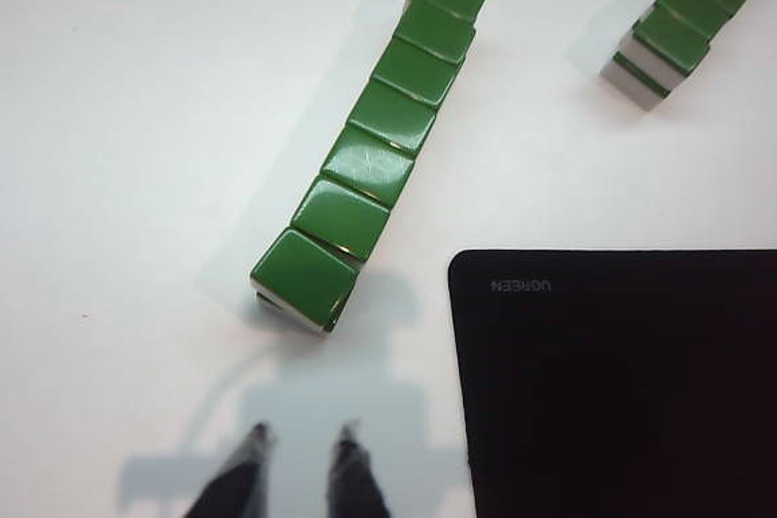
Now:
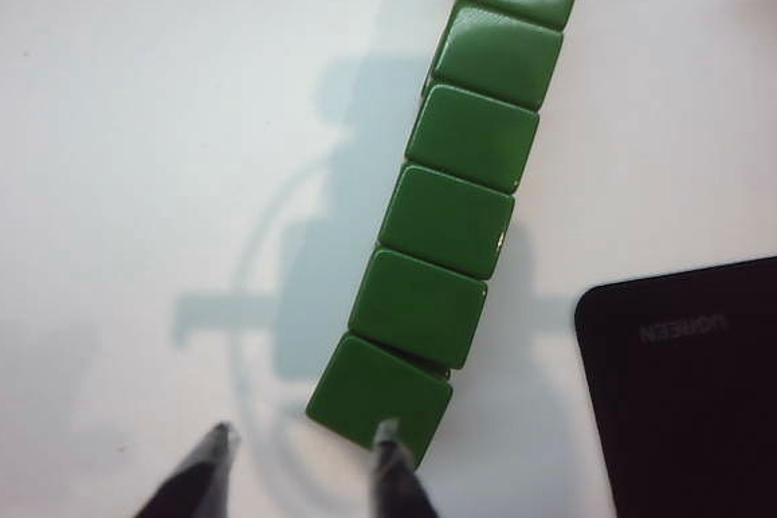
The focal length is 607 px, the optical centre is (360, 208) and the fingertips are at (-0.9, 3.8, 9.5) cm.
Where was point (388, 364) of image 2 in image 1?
[315, 252]
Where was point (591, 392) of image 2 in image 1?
[454, 323]
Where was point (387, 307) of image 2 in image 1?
[319, 214]
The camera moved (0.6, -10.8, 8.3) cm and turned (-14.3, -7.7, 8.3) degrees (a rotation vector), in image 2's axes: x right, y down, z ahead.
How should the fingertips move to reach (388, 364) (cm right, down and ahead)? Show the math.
In image 1: (315, 252)
Lens distortion: small
With the camera's turn undone = (315, 252) rotated by (14.3, 7.7, -8.3) degrees = (393, 100)
Disparity in y = 100 - 364 = -264 px
Pixels from centre = 100 - 208 = -108 px
Depth = (focal length × move down - pixels from centre × move ahead) / disparity = (607 × (-10.8) - (-108) × 8.3) / (-264) = (-6555.6 - (-896.4)) / (-264) = -5659.2 / (-264) = 21.4 cm
Right of the camera = (x - centre x) × depth / focal length = (388 - 360) × 21.4 / 607 = 1.0 cm
Down from the camera = (y - centre y) × depth / focal length = (364 - 208) × 21.4 / 607 = 5.5 cm
Offset = (right, down, depth) - fingertips = (1.0, 5.5, 21.4) - (-0.9, 3.8, 9.5) = (1.9, 1.7, 11.9) cm
Would closing now pinch that exact spot? no
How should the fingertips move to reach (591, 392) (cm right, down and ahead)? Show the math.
In image 1: (454, 323)
Lens distortion: small
With the camera's turn undone = (454, 323) rotated by (14.3, 7.7, -8.3) degrees = (543, 151)
Disparity in y = 151 - 392 = -241 px
Pixels from centre = 151 - 208 = -57 px
Depth = (focal length × move down - pixels from centre × move ahead) / disparity = (607 × (-10.8) - (-57) × 8.3) / (-241) = (-6555.6 - (-473.1)) / (-241) = -6082.5 / (-241) = 25.2 cm
Right of the camera = (x - centre x) × depth / focal length = (591 - 360) × 25.2 / 607 = 9.6 cm
Down from the camera = (y - centre y) × depth / focal length = (392 - 208) × 25.2 / 607 = 7.6 cm
Offset = (right, down, depth) - fingertips = (9.6, 7.6, 25.2) - (-0.9, 3.8, 9.5) = (10.5, 3.8, 15.7) cm
Would closing now pinch that exact spot? no
